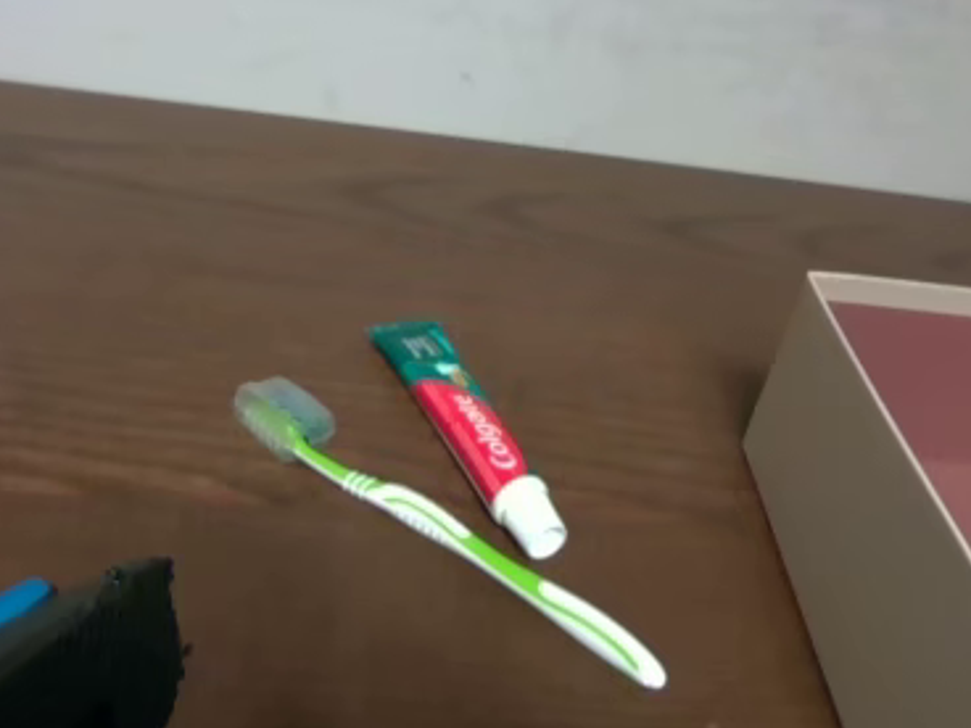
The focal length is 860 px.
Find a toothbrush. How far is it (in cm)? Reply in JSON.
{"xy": [281, 412], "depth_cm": 32.7}
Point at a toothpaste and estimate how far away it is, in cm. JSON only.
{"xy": [415, 346], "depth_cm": 37.6}
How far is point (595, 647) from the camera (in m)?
0.273
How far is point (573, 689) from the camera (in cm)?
26.6
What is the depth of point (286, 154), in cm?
53.8
